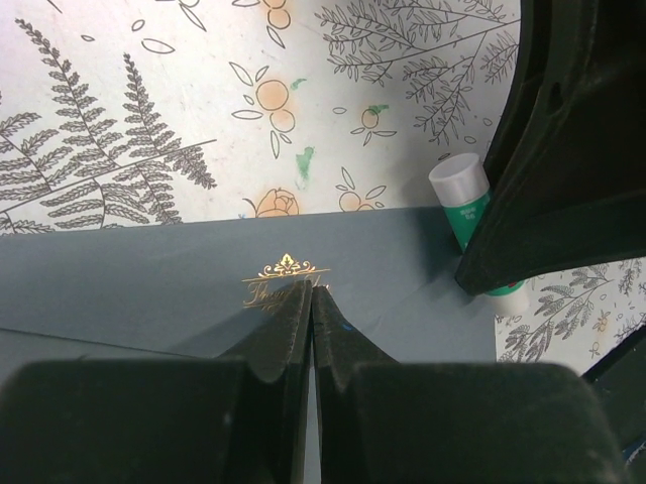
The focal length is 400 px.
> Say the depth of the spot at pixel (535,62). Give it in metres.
0.134 metres.
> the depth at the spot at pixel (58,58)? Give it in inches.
Close to 4.6 inches.
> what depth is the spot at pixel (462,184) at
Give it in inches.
About 5.8 inches.
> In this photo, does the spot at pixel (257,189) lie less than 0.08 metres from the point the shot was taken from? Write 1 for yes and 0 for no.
0
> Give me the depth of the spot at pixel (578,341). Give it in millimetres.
Close to 232 millimetres.
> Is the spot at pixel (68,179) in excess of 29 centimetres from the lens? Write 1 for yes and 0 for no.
0
